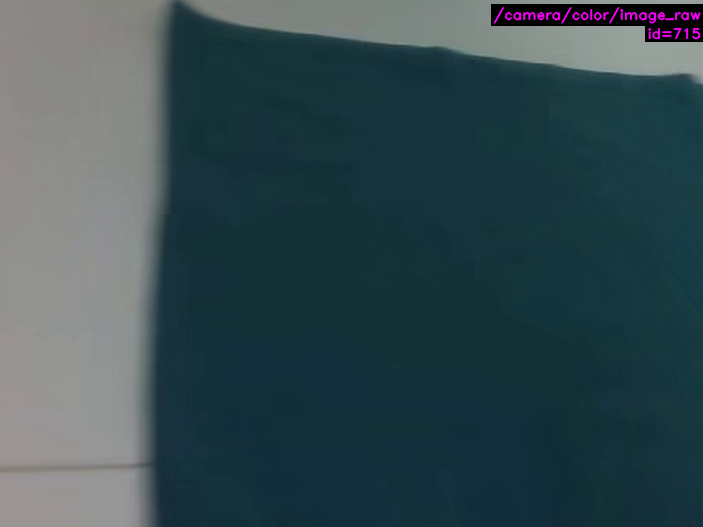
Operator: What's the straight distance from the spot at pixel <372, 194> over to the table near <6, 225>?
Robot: 180 millimeters.
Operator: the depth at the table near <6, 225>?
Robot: 421 millimeters.
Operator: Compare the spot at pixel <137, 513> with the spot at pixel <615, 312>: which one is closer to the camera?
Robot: The spot at pixel <137, 513>.
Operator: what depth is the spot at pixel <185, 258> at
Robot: 427 millimeters.
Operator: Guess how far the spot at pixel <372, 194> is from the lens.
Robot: 496 millimeters.
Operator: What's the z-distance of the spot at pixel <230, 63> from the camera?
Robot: 565 millimeters.
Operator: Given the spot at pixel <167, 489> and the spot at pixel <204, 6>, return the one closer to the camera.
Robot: The spot at pixel <167, 489>.
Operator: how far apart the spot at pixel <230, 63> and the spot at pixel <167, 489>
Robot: 308 millimeters.
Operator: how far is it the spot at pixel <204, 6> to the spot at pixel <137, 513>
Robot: 394 millimeters.
